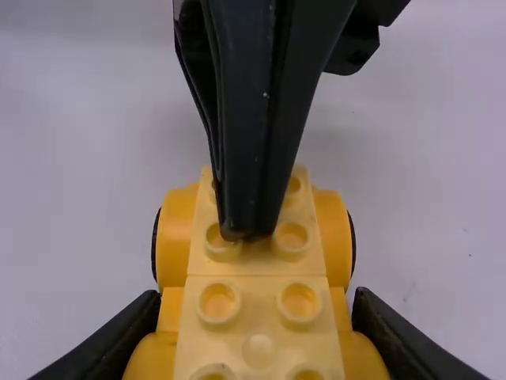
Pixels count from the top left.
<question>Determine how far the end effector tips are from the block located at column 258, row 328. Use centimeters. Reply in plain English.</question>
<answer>2.9 centimeters from the fingertips.</answer>
